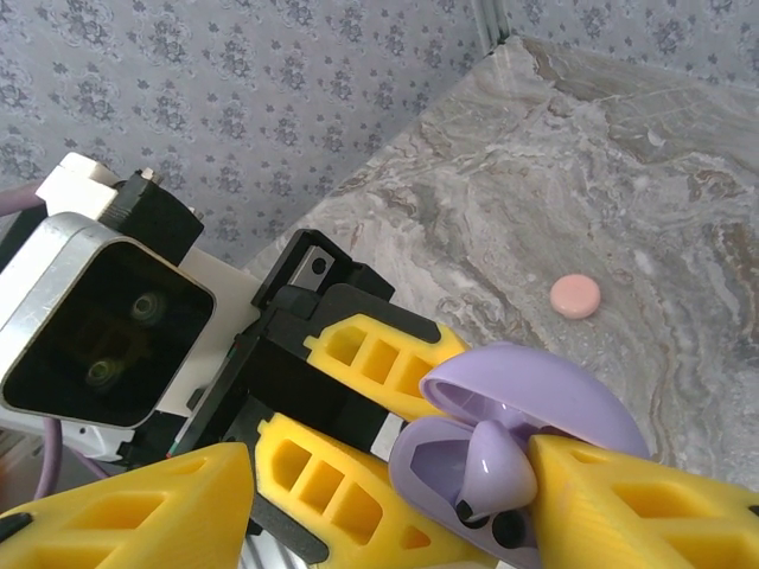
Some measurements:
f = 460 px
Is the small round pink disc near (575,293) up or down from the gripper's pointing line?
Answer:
down
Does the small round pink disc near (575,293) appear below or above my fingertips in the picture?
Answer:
above
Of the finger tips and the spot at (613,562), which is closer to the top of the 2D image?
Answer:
the finger tips
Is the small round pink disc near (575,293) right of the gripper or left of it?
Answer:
right
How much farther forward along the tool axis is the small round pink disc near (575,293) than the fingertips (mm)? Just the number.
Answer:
356
